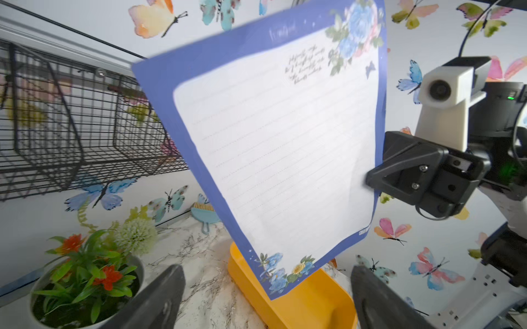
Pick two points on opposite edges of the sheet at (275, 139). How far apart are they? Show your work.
Actual size ≈ 16.4 cm
Opposite edges: (200, 185), (385, 73)
Apparent size = √((385 - 200)² + (185 - 73)²) = 216 px
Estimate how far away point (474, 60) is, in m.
0.161
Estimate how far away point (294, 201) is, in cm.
15.9
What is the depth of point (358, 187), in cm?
18.8
